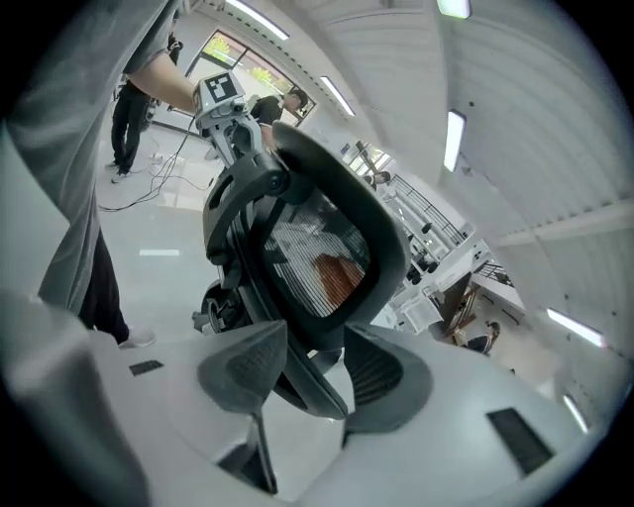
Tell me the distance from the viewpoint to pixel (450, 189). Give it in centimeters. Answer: 259.6 centimeters
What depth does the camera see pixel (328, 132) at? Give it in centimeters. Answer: 419.7 centimeters
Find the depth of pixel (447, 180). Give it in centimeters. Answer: 251.8 centimeters
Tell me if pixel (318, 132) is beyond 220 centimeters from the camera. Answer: yes
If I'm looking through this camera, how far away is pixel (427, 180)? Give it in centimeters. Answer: 303.5 centimeters
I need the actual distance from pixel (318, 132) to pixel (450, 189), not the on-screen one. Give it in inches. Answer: 165.0 inches
